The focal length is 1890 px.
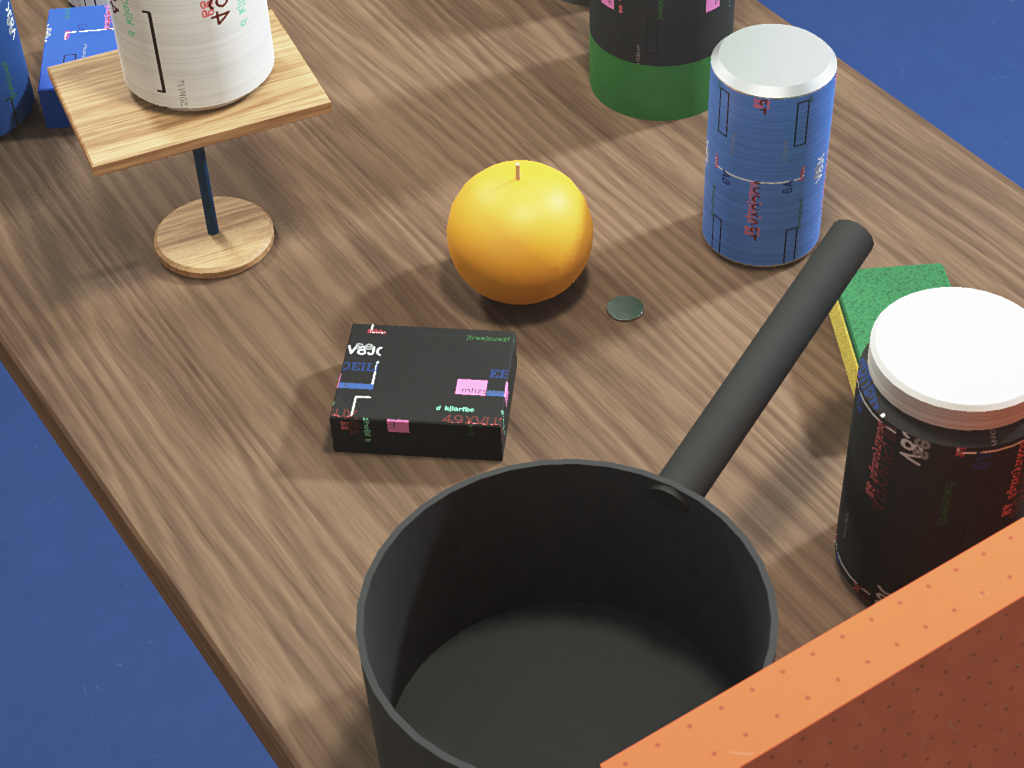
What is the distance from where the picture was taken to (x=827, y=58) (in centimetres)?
98.6

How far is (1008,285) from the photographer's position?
3.403 ft

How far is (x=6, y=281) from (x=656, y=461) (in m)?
0.39

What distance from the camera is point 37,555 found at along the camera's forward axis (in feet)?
7.14

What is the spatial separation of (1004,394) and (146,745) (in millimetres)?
1391

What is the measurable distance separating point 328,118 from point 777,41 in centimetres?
30.5

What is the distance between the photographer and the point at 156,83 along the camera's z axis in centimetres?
97.4

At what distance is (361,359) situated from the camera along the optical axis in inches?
38.29

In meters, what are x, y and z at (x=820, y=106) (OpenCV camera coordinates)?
(0.161, -0.145, 0.984)

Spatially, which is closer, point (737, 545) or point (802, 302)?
point (737, 545)

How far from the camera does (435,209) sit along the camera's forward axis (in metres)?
1.10

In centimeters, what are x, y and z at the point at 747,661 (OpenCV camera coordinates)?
(10.2, 12.0, 81.4)

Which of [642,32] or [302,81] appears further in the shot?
[642,32]

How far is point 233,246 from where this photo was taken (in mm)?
1069

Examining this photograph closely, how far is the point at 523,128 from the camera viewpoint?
1154mm

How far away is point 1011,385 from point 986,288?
0.27m

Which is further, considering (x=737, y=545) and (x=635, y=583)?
(x=635, y=583)
